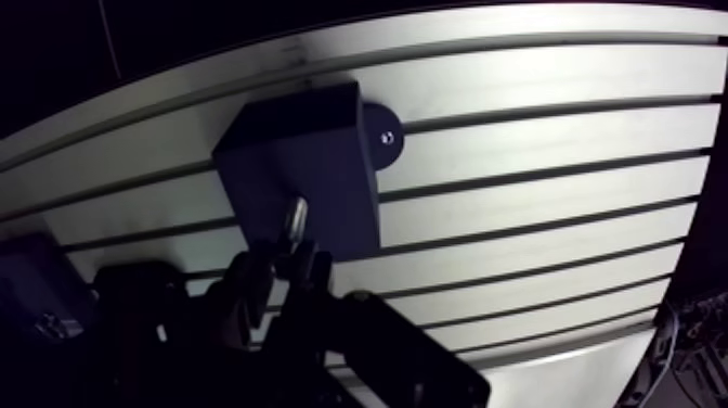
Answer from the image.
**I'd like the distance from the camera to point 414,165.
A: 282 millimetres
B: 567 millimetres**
A

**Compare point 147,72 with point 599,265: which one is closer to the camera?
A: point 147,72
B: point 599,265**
A

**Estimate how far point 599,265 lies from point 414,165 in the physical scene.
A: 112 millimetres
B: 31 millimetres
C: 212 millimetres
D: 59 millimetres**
C

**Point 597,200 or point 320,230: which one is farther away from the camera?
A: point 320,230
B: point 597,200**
B

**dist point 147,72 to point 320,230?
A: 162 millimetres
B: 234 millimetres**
A

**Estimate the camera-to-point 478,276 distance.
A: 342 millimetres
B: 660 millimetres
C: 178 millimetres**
A

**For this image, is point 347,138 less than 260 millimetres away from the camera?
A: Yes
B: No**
A

